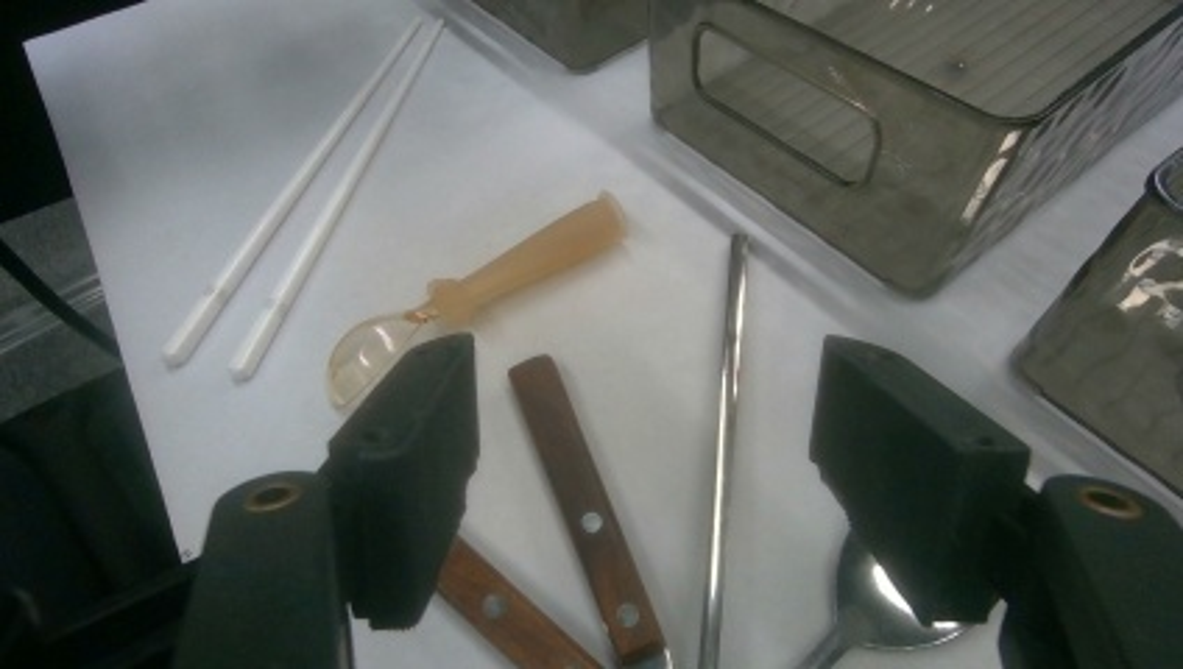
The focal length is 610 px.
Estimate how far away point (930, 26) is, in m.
0.306
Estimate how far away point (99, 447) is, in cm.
27.3
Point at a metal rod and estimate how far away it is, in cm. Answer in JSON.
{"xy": [737, 271], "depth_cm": 23.0}
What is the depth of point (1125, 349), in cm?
15.9
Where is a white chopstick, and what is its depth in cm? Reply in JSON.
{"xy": [249, 355], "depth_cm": 22.6}
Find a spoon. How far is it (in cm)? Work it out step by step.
Pixel: (584, 232)
Opposite edges: (328, 380), (616, 204)
Apparent span = sqrt((616 - 328)^2 + (380 - 204)^2) = 338 px
Physical span ≈ 12.6 cm
Distance from the camera = focal length * physical span / apparent span = 610 * 12.6 / 338 = 22.7 cm
